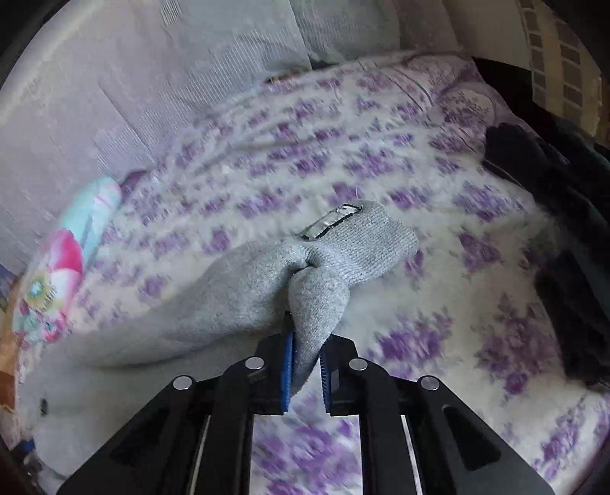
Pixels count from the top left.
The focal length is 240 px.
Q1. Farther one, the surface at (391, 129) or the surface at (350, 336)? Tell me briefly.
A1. the surface at (391, 129)

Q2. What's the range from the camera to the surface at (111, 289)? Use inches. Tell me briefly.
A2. Estimated at 11.2 inches.

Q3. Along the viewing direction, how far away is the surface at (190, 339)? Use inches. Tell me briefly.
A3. 6.1 inches or so.

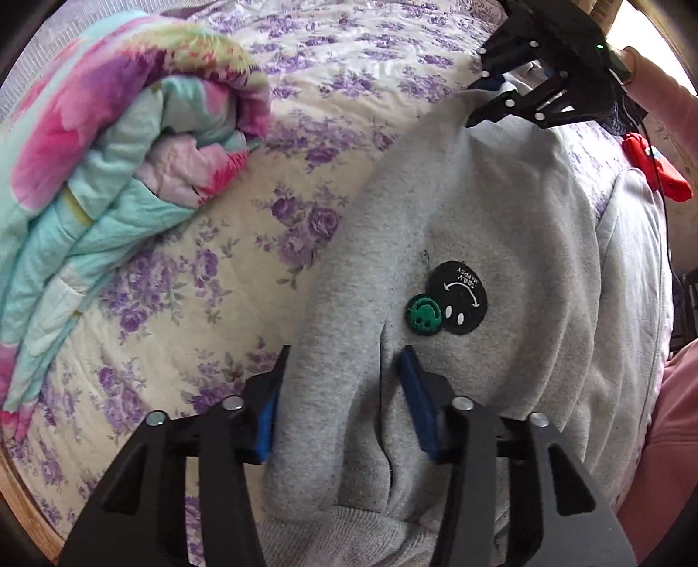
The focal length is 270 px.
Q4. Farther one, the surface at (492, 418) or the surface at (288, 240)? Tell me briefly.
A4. the surface at (288, 240)

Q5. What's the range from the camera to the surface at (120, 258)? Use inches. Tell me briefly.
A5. Estimated at 4.8 inches.

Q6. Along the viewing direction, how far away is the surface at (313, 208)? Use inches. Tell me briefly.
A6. 5.7 inches or so.

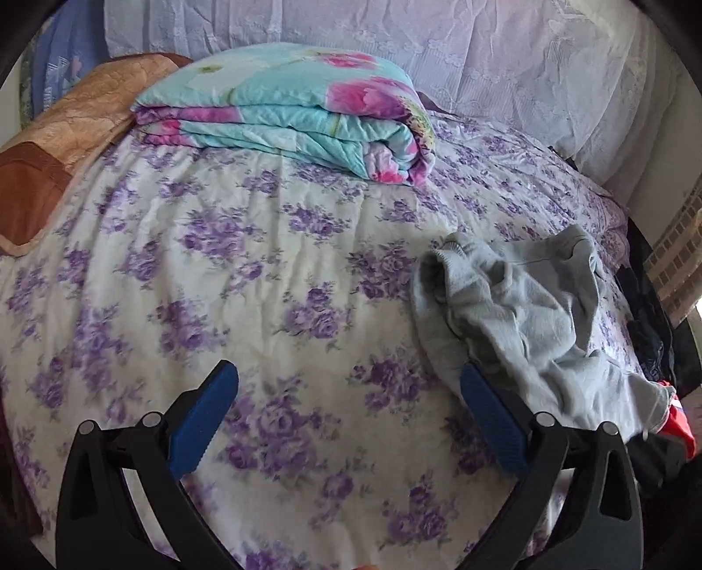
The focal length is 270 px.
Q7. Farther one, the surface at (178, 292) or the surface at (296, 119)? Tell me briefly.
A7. the surface at (296, 119)

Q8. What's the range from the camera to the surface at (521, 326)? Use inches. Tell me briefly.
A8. Estimated at 7.2 inches.

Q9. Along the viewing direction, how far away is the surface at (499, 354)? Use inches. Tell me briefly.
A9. 6.3 inches or so.

